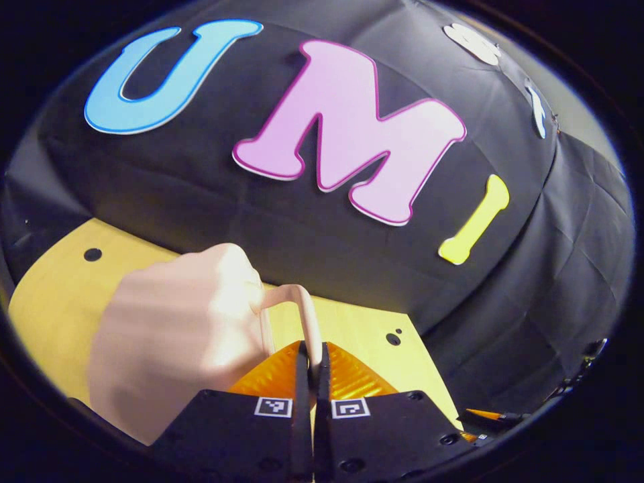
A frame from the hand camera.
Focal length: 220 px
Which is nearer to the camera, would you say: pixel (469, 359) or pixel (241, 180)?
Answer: pixel (241, 180)
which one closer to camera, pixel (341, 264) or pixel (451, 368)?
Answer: pixel (341, 264)
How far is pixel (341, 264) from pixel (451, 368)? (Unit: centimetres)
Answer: 74.6
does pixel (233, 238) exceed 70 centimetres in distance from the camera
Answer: Nope
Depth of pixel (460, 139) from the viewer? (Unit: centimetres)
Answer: 30.9
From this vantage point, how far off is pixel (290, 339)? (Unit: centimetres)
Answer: 41.2
